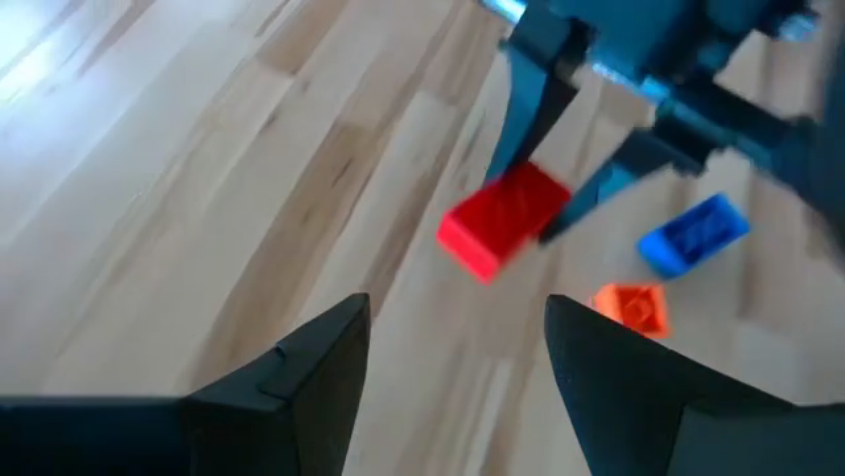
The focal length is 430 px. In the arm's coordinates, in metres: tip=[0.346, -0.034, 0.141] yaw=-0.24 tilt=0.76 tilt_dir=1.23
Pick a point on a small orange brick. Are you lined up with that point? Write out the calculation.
Small orange brick: at (631, 303)
Going straight down, the gripper lands at: (419, 380)
Offset right in the image ≈ 0.129 m
Offset up in the image ≈ 0.043 m
Image right, in the arm's axes = (cos(yaw), sin(yaw)) = (cos(-0.24), sin(-0.24)) = (0.971, -0.238)
Image up, in the arm's axes = (-sin(yaw), cos(yaw)) = (0.238, 0.971)
Move = offset right · image right + offset up · image up = 0.129 · (0.971, -0.238) + 0.043 · (0.238, 0.971) = (0.135, 0.011) m
Goal = tip + move = (0.346, -0.034) + (0.135, 0.011) = (0.481, -0.023) m
Distance to move = √(0.135² + 0.011²) = 0.135 m
Lined up (within 0.02 m)? 0.135 ≥ 0.02, so no
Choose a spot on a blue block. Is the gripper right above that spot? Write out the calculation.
Blue block: at (693, 237)
Going straight down, the gripper lands at: (419, 380)
Offset right in the image ≈ 0.181 m
Offset up in the image ≈ 0.089 m
Image right, in the arm's axes = (cos(yaw), sin(yaw)) = (cos(-0.24), sin(-0.24)) = (0.971, -0.238)
Image up, in the arm's axes = (-sin(yaw), cos(yaw)) = (0.238, 0.971)
Move = offset right · image right + offset up · image up = 0.181 · (0.971, -0.238) + 0.089 · (0.238, 0.971) = (0.197, 0.043) m
Goal = tip + move = (0.346, -0.034) + (0.197, 0.043) = (0.543, 0.009) m
Distance to move = √(0.197² + 0.043²) = 0.202 m
Lined up (within 0.02 m)? 0.202 ≥ 0.02, so no
